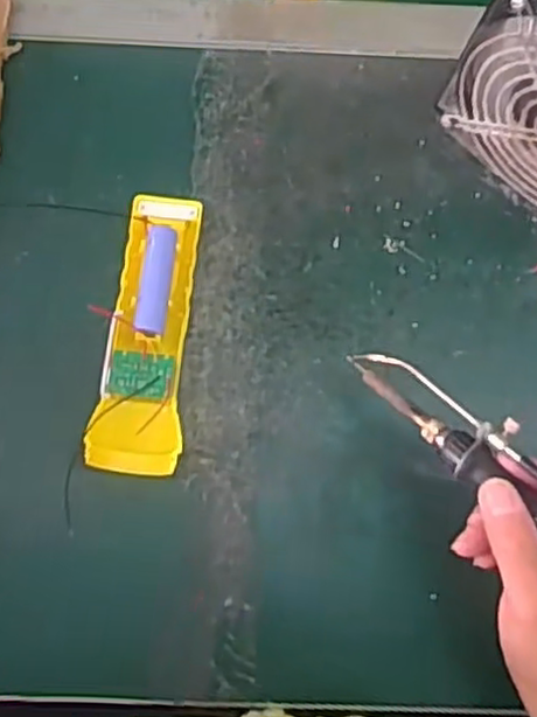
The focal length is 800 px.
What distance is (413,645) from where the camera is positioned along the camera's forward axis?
1.497 ft

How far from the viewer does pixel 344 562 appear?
46.5 centimetres

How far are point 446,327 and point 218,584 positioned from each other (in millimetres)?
201

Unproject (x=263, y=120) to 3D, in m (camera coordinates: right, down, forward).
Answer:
(-0.003, -0.157, 0.512)

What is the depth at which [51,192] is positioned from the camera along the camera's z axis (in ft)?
1.60

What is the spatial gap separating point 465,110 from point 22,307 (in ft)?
0.98

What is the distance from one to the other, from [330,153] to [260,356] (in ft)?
0.47

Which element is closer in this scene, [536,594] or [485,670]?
[536,594]

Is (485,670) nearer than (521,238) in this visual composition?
Yes

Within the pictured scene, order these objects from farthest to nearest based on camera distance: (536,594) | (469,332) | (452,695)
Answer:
(469,332), (452,695), (536,594)

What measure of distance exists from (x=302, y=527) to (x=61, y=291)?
0.20m

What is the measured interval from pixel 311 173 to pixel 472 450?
207 millimetres

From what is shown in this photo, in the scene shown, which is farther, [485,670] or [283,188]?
[283,188]

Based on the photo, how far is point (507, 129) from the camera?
47.2 cm

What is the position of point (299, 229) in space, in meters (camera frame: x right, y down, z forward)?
(0.019, -0.083, 0.500)

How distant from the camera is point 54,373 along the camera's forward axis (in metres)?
0.47

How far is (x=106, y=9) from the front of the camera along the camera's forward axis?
512 mm

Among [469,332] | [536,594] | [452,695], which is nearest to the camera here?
[536,594]

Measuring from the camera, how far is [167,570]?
46.0 centimetres

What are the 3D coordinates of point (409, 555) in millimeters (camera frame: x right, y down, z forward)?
(77, 107, 466)

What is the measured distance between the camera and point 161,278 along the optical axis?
0.46 metres

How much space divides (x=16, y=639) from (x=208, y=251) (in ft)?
0.80

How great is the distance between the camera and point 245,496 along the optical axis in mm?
467
